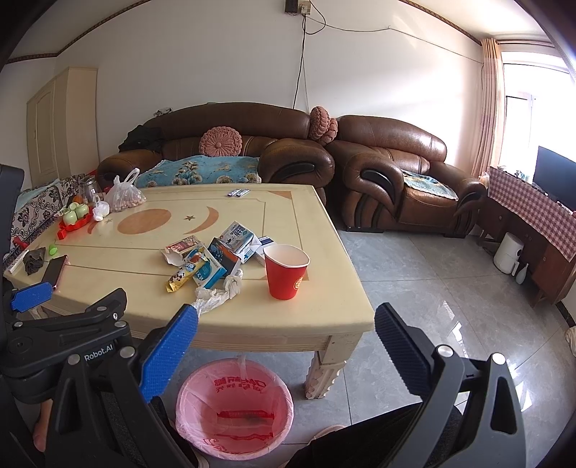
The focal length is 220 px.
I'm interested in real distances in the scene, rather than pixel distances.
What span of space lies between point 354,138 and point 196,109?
4.888 ft

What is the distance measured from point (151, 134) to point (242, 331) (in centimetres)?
202.9

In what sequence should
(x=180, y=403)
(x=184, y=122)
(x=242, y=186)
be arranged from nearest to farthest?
(x=180, y=403) < (x=242, y=186) < (x=184, y=122)

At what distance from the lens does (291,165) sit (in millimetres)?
1331

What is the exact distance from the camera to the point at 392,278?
1177 millimetres

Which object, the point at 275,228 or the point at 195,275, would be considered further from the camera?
the point at 275,228

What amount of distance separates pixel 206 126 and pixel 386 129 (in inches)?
65.30

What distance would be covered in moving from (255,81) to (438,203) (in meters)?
1.96

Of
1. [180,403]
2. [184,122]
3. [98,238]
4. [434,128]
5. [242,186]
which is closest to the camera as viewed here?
[180,403]

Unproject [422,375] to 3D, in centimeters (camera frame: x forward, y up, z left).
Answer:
(6.2, -5.2, -5.4)

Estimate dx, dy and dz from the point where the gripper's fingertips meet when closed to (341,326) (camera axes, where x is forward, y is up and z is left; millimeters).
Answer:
(233, -111, -97)

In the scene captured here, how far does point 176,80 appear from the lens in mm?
1602

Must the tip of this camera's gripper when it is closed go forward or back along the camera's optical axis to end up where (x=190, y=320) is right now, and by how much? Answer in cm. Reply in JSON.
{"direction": "back", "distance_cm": 2.2}

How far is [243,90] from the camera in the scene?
1.75 m

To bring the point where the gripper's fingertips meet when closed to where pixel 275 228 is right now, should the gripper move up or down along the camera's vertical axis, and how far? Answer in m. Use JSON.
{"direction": "up", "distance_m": 0.080}

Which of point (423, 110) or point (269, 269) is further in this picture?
point (423, 110)

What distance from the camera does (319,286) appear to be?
441 mm

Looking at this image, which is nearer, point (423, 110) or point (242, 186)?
point (242, 186)

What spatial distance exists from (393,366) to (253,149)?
1759 mm

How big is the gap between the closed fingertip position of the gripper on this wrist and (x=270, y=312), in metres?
0.26

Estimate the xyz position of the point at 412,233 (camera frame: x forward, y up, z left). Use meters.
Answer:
(1.681, 0.085, -1.090)

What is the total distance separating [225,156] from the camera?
1618 mm

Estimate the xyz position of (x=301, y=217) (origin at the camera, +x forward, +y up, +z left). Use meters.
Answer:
(0.708, 0.080, -0.052)

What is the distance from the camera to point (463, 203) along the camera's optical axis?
144.3cm

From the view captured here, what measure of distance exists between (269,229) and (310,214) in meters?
0.18

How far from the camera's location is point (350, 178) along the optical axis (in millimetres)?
1384

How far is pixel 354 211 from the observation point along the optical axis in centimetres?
152.0
